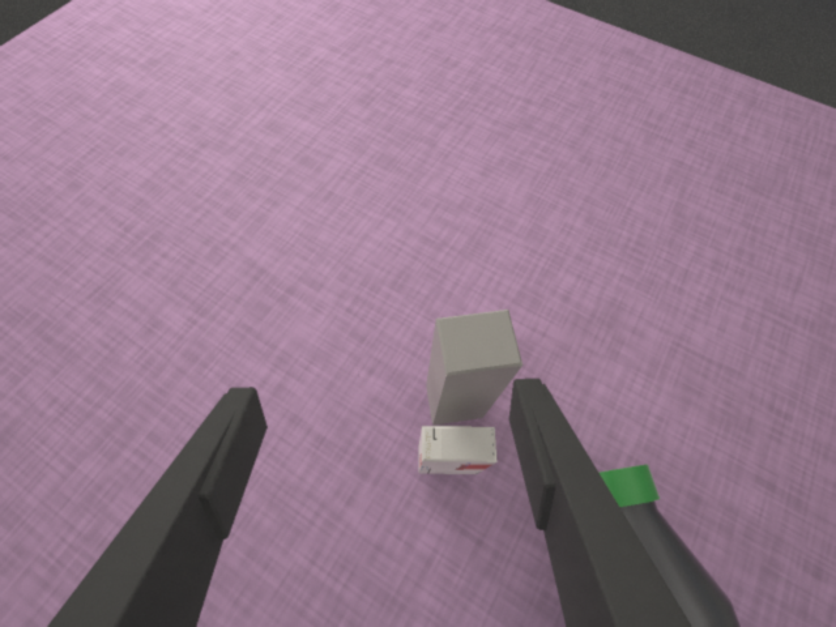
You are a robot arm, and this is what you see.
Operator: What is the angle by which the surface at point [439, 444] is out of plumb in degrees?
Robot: 90
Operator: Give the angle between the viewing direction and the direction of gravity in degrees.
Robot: 25
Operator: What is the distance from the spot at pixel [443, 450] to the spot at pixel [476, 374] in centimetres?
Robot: 3.7
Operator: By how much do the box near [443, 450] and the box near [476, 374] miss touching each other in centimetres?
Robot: 0.9
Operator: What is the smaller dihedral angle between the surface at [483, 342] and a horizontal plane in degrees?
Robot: 0
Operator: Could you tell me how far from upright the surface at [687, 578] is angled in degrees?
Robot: 62
